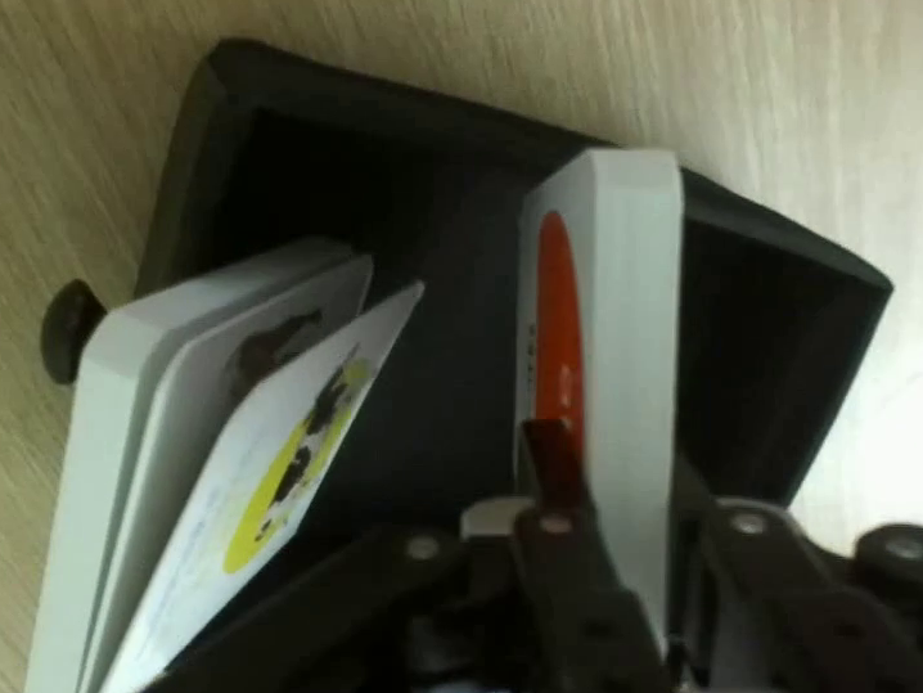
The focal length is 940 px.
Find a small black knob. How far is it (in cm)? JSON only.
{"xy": [76, 311], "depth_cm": 23.7}
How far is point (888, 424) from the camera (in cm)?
34.7
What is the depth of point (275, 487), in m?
0.216
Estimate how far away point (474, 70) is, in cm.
24.6
